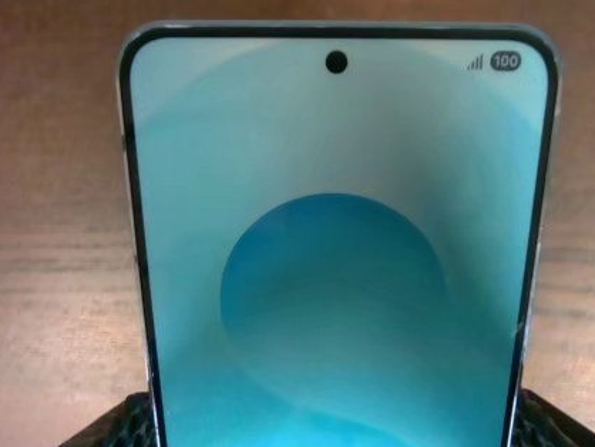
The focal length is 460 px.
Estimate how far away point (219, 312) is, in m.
0.084
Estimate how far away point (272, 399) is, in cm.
8.8
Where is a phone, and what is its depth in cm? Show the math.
Pixel: (338, 143)
Opposite edges: (138, 265), (534, 265)
Span in pixels = 534 − 138 = 396 px
True span ≈ 7.0 cm
Distance from the camera = focal length × true span / span in pixels = 460 × 7.0 / 396 = 8.1 cm
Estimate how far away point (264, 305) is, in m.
0.084
